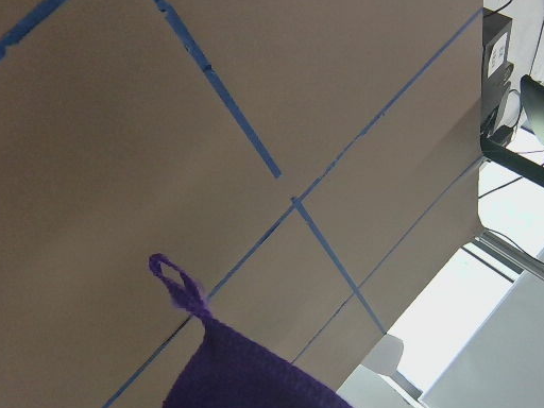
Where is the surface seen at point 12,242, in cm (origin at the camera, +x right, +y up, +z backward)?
(-21.0, -3.2, -41.1)

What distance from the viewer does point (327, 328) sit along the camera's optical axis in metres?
1.012

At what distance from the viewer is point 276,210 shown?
2.118 ft

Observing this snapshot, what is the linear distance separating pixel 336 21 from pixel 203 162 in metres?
0.204

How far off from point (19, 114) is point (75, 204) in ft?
0.319

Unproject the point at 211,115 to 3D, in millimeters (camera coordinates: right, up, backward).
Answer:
(-57, 85, -479)

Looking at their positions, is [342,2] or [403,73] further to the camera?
[403,73]

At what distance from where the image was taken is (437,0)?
62.8cm

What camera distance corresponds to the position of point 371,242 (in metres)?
0.918

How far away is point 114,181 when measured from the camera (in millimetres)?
445

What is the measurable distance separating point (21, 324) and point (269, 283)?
0.358 metres

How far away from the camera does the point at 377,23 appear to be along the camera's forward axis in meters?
0.572

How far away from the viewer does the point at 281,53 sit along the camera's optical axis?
1.626ft

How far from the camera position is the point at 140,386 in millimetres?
652

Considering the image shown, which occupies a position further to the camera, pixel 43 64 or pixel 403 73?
pixel 403 73

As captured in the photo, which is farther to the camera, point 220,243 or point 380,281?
point 380,281

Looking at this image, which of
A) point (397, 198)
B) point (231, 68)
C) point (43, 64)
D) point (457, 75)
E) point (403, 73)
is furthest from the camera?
point (397, 198)

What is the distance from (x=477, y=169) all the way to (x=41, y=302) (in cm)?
94.5

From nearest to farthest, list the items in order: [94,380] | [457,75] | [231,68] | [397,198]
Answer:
[231,68] < [94,380] < [457,75] < [397,198]

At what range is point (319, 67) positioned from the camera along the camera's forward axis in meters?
0.546

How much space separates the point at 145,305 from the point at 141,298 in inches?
0.61

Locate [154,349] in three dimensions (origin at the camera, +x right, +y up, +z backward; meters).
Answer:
(-0.148, -0.183, -0.629)

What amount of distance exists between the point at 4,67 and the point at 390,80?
0.468 metres
